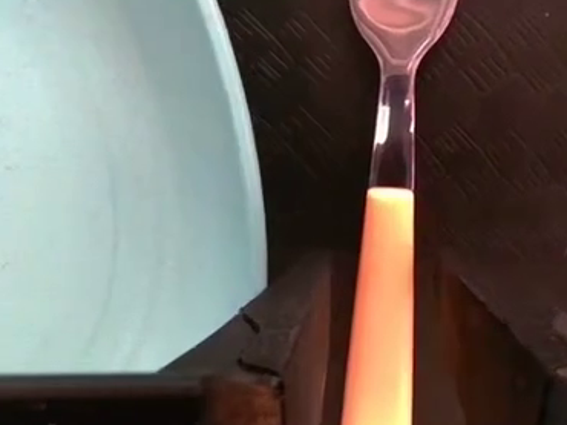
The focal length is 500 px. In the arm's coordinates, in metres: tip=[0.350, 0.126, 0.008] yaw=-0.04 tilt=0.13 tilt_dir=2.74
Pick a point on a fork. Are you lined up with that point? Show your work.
Fork: at (394, 151)
Going straight down, the gripper lands at: (387, 267)
Offset right in the image ≈ 0.001 m
Offset up in the image ≈ 0.024 m
Image right, in the arm's axes = (cos(yaw), sin(yaw)) = (cos(-0.04), sin(-0.04)) = (0.999, -0.040)
Image up, in the arm's axes = (-sin(yaw), cos(yaw)) = (0.040, 0.999)
Move = offset right · image right + offset up · image up = 0.001 · (0.999, -0.040) + 0.024 · (0.040, 0.999) = (0.002, 0.024) m
Target = tip + move = (0.350, 0.126) + (0.002, 0.024) = (0.352, 0.150) m
Distance to move = √(0.002² + 0.024²) = 0.024 m
Lined up (within 0.02 m)? 0.024 ≥ 0.02, so no
